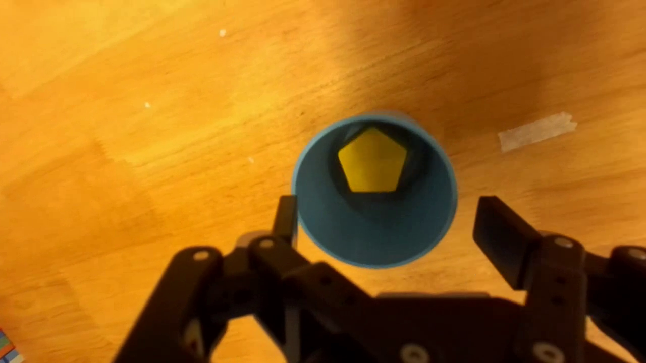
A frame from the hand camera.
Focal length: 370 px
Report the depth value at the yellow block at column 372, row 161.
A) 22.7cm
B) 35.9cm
A) 22.7cm

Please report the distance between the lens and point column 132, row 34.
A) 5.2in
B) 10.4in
B) 10.4in

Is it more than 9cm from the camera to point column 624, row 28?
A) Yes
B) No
A) Yes

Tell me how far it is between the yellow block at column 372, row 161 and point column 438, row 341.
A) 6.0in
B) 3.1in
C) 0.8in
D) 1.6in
A) 6.0in

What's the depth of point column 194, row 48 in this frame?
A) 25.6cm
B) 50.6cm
A) 25.6cm

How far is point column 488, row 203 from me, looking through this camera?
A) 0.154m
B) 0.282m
A) 0.154m

